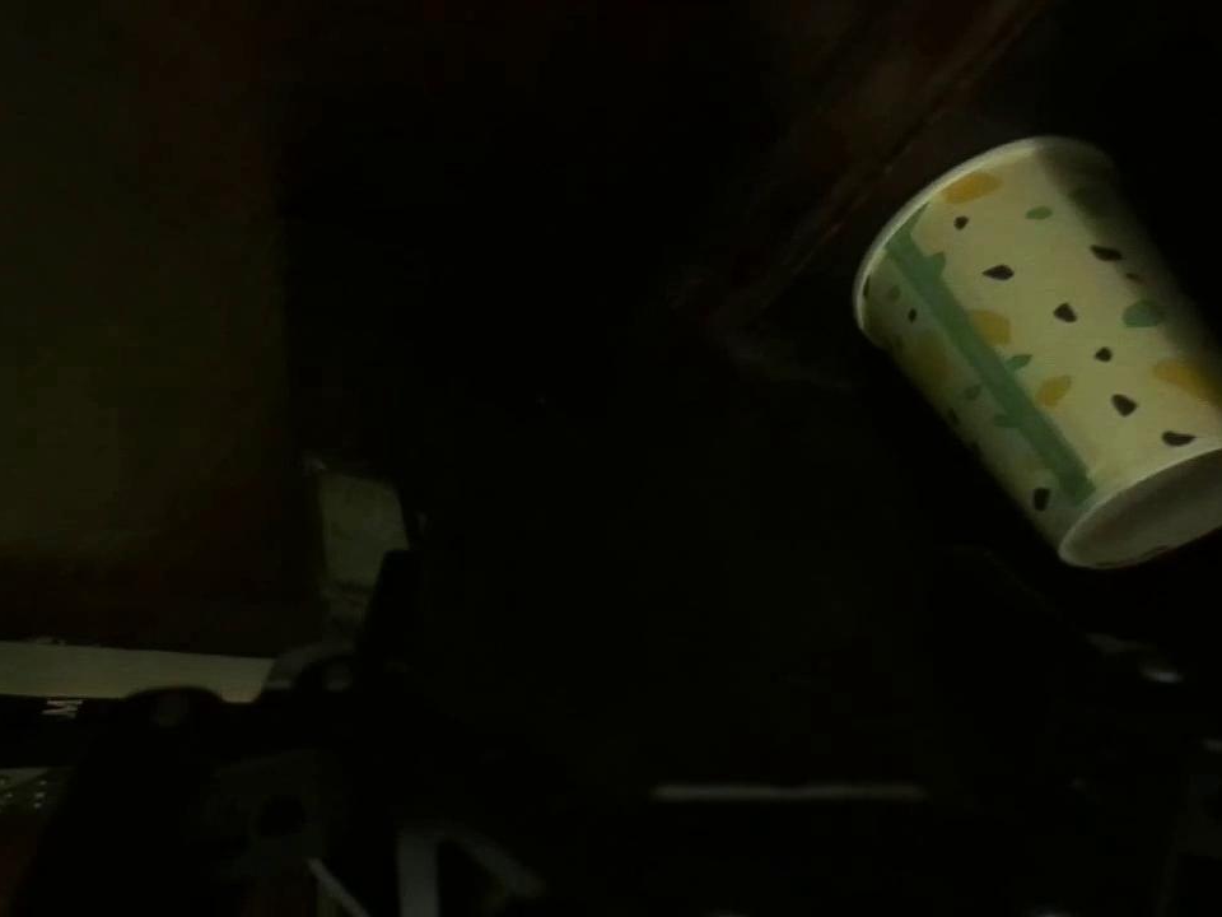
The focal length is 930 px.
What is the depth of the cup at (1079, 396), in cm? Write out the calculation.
Actual size ≈ 13.2 cm
Endpoints: (942, 175), (1173, 549)
Apparent size = √((1173 - 942)² + (549 - 175)²) = 440 px
Depth = focal length · actual size / apparent size = 930 · 13.2 / 440 = 27.9 cm
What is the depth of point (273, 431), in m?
0.343
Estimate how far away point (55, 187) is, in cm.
24.6
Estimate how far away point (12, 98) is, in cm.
22.5
